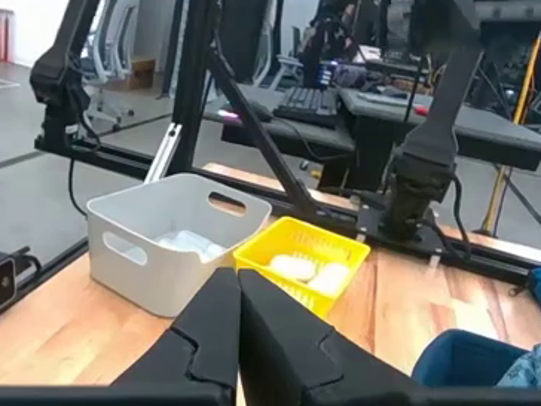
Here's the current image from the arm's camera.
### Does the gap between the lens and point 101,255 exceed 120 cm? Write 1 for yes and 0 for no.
0

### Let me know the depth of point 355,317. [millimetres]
About 551 mm.

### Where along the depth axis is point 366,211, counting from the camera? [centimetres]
It's about 81.0 cm away.

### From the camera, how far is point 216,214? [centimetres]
It's roughly 61.9 cm from the lens.

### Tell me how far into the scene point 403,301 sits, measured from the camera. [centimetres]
Roughly 60.8 cm from the viewpoint.

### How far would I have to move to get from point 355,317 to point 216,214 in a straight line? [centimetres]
Best guess: 20.9 cm.

